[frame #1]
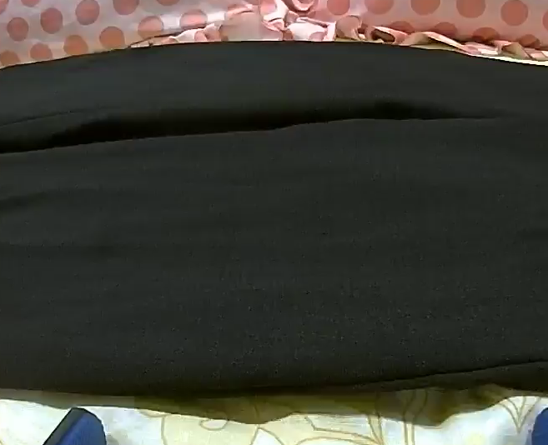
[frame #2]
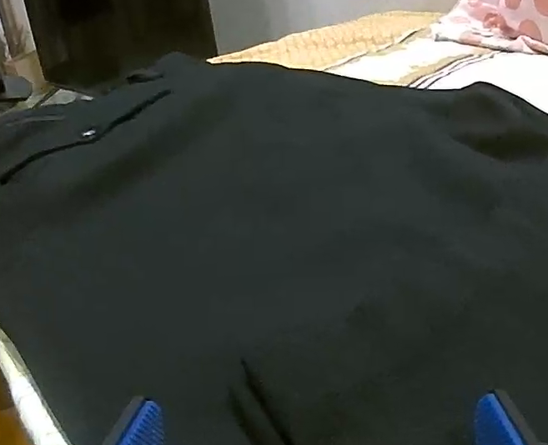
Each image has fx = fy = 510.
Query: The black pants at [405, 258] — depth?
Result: 177mm
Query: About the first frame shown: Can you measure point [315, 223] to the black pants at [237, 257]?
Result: 31mm
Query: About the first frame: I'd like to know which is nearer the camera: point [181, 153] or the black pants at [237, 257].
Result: the black pants at [237, 257]
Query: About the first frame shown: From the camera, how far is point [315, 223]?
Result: 172mm
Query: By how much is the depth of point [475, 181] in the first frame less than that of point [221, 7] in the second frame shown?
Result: 844mm
